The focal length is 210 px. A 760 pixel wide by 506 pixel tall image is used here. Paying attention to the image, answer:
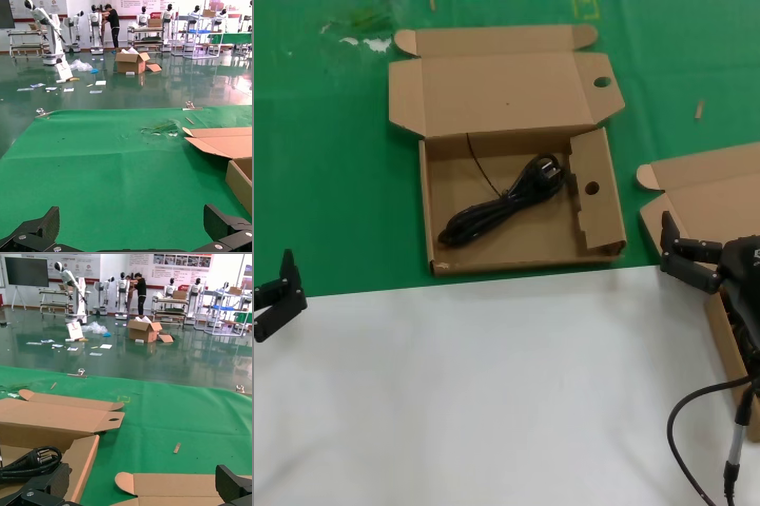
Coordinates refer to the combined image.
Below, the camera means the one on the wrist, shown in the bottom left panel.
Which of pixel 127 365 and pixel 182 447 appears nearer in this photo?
pixel 182 447

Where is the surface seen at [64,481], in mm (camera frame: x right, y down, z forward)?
(-41, 68, 137)

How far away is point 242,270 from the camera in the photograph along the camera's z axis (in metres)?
4.907

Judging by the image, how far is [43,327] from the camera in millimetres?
4540

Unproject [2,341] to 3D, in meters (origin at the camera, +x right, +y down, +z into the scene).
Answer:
(-2.142, -0.678, 3.582)

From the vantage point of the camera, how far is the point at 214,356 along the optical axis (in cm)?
358.7

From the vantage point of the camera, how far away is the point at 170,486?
346 millimetres

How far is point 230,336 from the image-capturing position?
477.4 centimetres

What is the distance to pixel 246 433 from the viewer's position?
1.629ft

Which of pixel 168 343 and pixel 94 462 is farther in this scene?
pixel 168 343

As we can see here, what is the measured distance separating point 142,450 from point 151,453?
0.020 meters

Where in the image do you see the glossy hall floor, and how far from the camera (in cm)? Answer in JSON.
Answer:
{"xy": [170, 361], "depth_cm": 325.4}

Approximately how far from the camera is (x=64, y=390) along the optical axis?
2.153ft

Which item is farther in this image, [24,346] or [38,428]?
[24,346]

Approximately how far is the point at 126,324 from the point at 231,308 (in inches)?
99.13

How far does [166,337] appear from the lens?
13.936 ft

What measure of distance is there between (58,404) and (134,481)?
317 mm

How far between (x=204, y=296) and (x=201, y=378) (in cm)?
334.3
